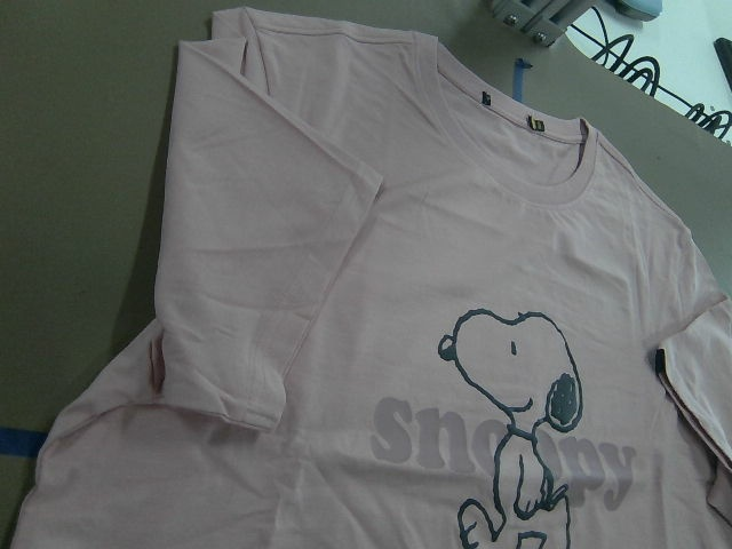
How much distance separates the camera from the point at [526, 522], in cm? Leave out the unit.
32.0
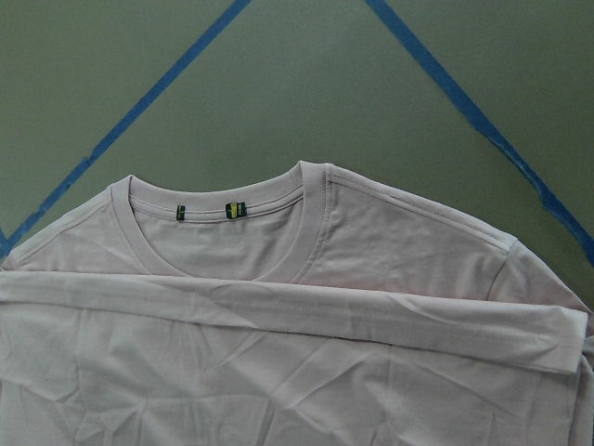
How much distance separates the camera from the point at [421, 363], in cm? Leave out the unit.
29.2
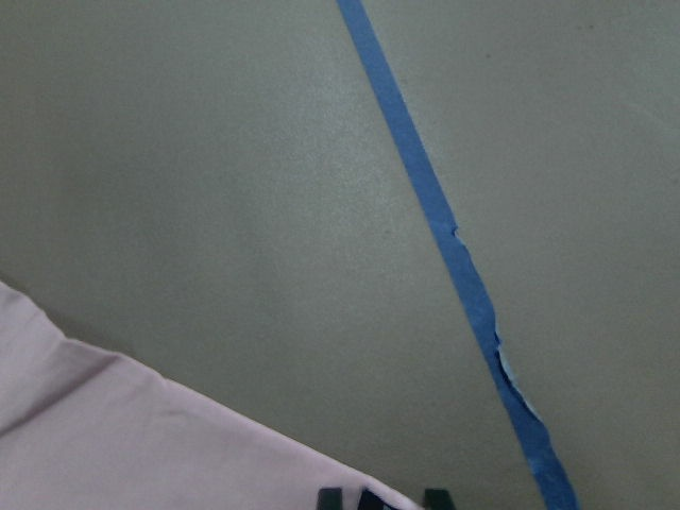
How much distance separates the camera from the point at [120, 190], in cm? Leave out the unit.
19.4
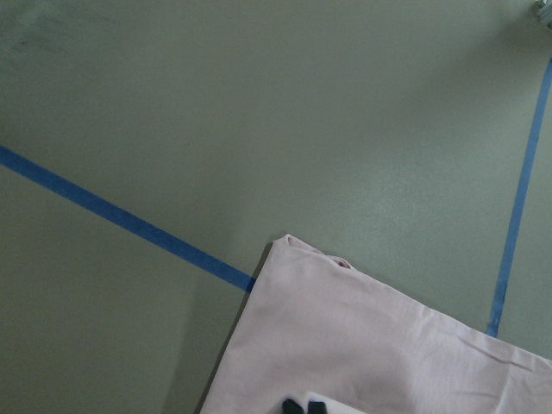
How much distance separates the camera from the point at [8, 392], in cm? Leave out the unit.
21.5
